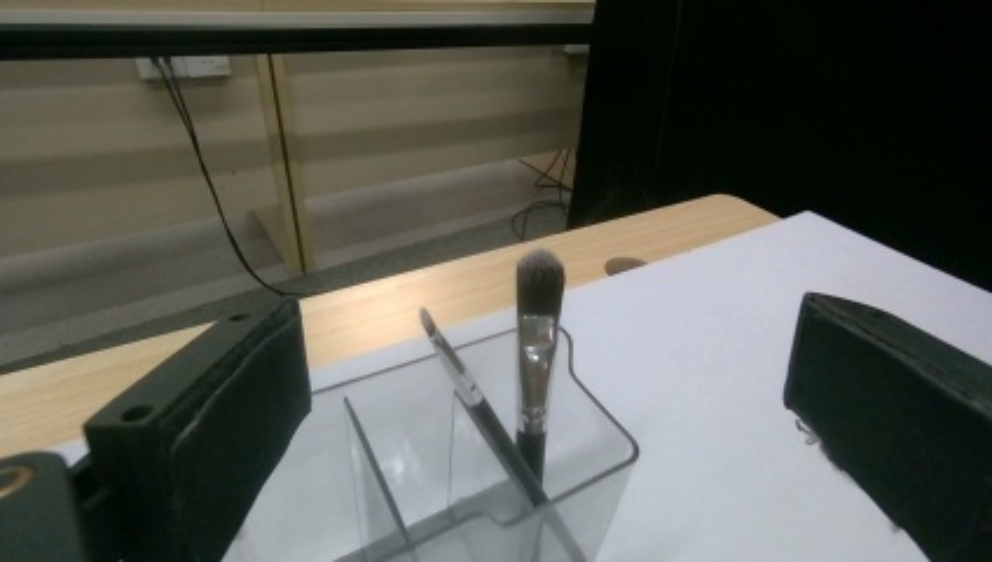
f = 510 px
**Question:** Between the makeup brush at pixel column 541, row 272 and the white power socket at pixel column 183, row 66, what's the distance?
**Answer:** 1.198 m.

